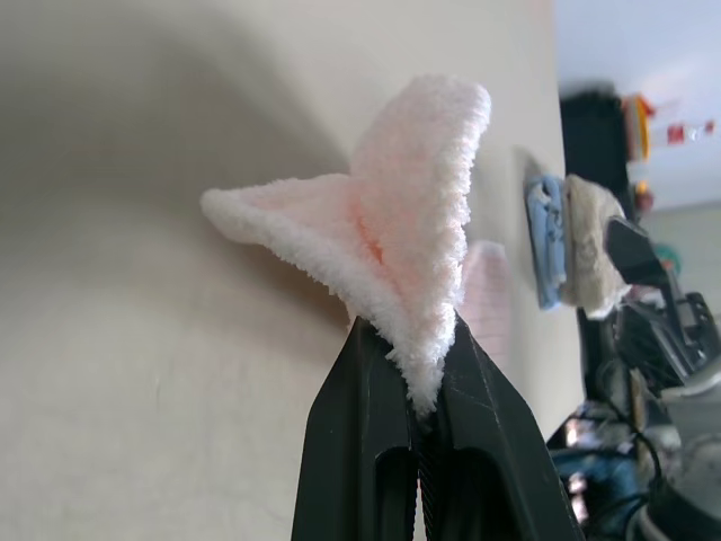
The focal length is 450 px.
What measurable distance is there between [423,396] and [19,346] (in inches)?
4.20

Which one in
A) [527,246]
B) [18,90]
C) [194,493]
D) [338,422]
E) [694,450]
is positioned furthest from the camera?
[527,246]

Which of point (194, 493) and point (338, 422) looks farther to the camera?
point (194, 493)

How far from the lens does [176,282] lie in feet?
0.484

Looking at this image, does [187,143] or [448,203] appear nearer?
[448,203]

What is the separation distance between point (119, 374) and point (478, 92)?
125mm

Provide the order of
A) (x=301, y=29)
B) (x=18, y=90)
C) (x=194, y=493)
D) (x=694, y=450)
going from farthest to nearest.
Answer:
(x=694, y=450) → (x=301, y=29) → (x=194, y=493) → (x=18, y=90)

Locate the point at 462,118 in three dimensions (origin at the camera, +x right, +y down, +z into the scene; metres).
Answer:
(0.021, -0.031, 0.088)

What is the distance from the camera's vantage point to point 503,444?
0.058 meters

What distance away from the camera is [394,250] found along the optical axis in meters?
0.080

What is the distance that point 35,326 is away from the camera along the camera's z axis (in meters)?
0.114

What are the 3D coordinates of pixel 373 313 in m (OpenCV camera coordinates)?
(0.002, 0.006, 0.071)

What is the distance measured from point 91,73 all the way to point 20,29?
18 mm

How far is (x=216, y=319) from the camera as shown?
160 millimetres

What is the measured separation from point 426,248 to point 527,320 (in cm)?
47.8

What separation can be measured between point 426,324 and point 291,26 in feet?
0.631

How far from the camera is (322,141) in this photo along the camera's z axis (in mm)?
220

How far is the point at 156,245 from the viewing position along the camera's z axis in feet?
0.467

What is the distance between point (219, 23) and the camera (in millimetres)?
173

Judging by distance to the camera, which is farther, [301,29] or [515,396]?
[301,29]

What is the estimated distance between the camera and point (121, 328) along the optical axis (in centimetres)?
13.2

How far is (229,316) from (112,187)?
5.9cm

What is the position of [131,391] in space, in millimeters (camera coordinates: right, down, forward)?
(-69, 36, 134)
